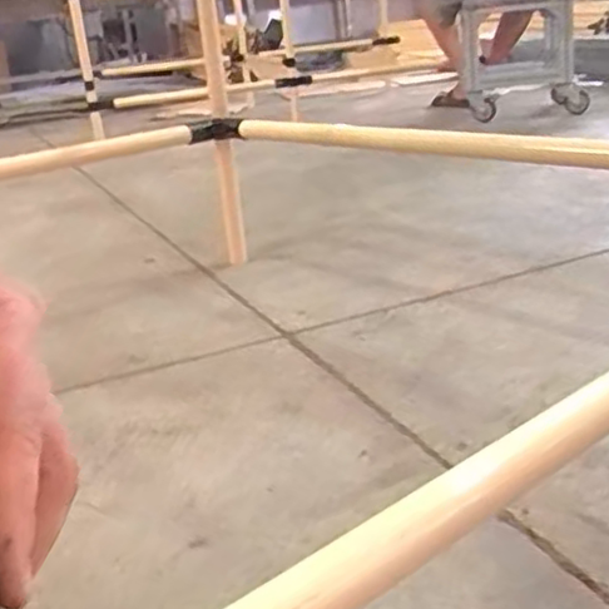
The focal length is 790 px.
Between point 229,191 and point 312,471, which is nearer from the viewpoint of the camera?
point 312,471

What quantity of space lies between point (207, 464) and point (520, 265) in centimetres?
61.4

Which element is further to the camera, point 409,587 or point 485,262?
point 485,262

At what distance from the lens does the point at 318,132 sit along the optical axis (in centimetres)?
104.0

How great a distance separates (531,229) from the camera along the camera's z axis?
4.260ft

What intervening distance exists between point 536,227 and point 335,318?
0.491 m

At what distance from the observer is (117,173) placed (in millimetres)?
2013

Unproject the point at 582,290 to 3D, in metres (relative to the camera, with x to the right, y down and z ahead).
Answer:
(0.372, -0.020, 1.047)

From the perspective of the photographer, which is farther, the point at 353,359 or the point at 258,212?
the point at 258,212

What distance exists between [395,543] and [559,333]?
627mm

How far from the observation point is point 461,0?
235.2 cm

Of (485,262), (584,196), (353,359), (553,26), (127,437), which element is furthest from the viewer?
(553,26)

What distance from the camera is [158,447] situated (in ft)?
2.478

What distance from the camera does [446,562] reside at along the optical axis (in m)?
0.576

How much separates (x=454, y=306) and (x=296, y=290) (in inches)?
9.18

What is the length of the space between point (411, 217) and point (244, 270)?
1.279 ft

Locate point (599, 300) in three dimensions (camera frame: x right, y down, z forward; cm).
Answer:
(37.8, -0.6, 100.1)

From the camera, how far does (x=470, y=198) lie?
157.0 cm

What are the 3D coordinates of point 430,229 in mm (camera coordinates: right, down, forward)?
(220, -130, 1364)

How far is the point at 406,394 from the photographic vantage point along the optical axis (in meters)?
0.795

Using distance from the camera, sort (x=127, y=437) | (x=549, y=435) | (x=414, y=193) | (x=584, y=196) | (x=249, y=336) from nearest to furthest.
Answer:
1. (x=549, y=435)
2. (x=127, y=437)
3. (x=249, y=336)
4. (x=584, y=196)
5. (x=414, y=193)

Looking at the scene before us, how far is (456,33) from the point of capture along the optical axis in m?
2.505

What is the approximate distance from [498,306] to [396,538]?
70.4 cm
